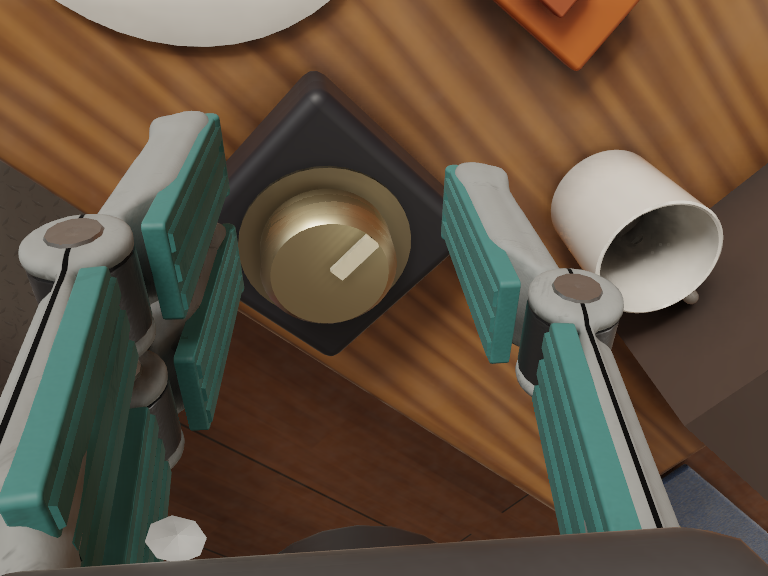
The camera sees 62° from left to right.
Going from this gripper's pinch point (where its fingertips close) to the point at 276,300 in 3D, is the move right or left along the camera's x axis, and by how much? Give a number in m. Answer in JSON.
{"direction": "left", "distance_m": 0.059}

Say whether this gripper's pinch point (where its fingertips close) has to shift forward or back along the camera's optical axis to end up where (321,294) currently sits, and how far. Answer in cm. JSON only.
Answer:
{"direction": "forward", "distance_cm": 26.6}

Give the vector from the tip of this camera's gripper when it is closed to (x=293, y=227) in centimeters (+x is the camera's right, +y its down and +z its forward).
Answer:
(-4.4, -2.6, 24.3)

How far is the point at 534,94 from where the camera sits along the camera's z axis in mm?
444

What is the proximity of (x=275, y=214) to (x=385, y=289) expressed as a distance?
8.4cm

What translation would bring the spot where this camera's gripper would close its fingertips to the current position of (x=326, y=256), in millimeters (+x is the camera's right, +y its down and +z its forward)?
(-26, -10, 251)

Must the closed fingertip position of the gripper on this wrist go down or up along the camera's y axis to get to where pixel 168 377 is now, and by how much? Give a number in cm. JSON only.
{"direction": "down", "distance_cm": 2.5}

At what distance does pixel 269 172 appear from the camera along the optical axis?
0.389 meters

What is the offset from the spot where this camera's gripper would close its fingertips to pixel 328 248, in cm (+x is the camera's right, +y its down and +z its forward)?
(-2.4, -1.4, 24.9)

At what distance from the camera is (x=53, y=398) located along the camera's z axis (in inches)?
2.51

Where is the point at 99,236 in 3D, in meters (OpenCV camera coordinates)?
(-0.039, -0.007, 0.088)

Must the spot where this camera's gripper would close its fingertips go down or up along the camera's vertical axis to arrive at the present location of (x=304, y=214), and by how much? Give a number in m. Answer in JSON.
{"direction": "up", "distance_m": 0.034}

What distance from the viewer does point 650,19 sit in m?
0.426

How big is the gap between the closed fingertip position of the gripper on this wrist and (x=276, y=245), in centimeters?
25.3

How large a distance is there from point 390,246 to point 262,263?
0.260ft

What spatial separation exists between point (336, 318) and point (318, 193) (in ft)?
0.266

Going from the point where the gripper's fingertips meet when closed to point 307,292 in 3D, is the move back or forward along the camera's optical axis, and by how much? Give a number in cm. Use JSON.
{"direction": "forward", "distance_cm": 26.4}

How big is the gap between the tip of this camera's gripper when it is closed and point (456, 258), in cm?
2.5

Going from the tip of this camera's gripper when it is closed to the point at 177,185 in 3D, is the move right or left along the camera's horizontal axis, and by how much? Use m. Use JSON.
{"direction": "left", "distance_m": 0.025}

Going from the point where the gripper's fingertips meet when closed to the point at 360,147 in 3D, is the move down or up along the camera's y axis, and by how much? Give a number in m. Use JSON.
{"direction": "up", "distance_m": 0.076}
